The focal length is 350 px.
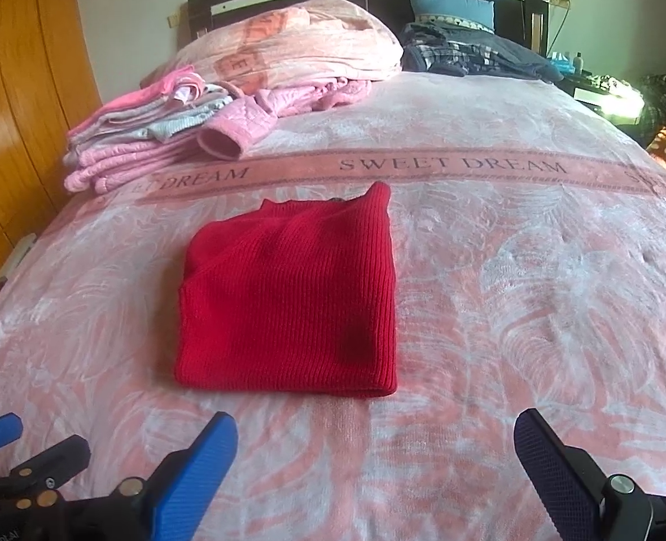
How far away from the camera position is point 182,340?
0.299 metres

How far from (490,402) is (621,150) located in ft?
2.738

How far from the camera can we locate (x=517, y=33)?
4.043ft

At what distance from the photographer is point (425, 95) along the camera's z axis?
89.4 cm

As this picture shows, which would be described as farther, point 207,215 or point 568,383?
point 207,215

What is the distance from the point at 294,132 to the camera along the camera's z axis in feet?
2.488

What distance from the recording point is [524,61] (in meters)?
1.098

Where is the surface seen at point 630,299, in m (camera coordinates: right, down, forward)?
(0.350, 0.022, 0.300)

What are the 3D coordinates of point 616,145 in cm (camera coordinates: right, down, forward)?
(72.6, -37.0, 65.2)

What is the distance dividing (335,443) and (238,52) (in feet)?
3.557

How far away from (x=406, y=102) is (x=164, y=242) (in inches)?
27.21

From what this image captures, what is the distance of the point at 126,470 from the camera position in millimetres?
240

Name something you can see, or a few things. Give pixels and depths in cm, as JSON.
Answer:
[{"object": "folded red sweater", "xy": [291, 296], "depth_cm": 31.8}]

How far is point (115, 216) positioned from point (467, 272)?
26.63 inches

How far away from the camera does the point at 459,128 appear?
2.295 ft

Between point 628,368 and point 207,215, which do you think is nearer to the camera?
point 628,368

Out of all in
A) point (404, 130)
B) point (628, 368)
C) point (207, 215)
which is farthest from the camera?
point (404, 130)

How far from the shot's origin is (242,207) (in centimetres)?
54.6
